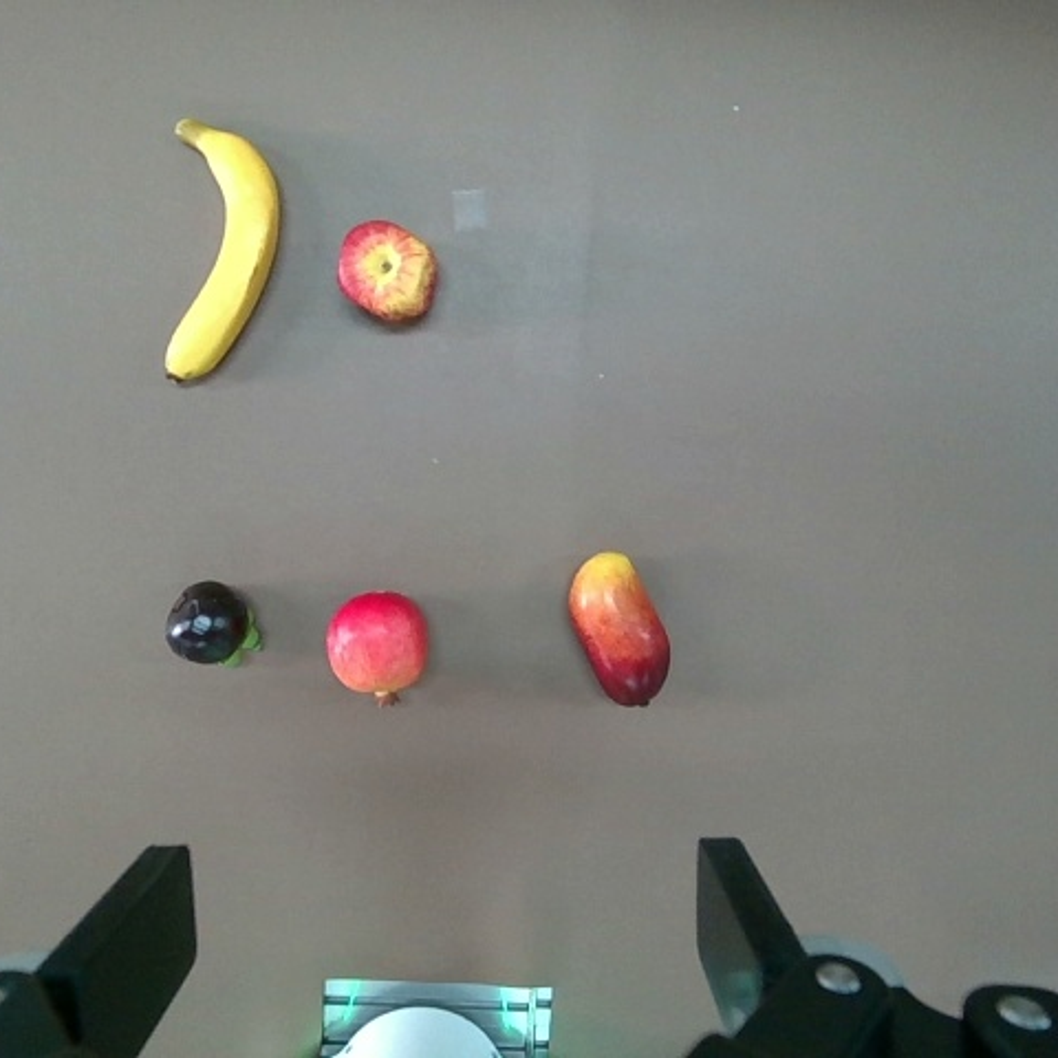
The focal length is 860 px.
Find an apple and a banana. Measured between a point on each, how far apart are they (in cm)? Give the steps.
Apple: pixel (389, 270), depth ≈ 59.6 cm
Banana: pixel (225, 298), depth ≈ 62.1 cm
Gap in the image plane ≈ 12.3 cm
Depth gap = 62.1 - 59.6 = 2.5 cm
Total distance = sqrt(gap in the image plane^2 + depth gap^2) = sqrt(12.3^2 + 2.5^2) = 12.6 cm
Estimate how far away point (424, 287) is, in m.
0.606
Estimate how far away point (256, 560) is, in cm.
68.0
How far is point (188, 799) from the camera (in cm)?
70.6
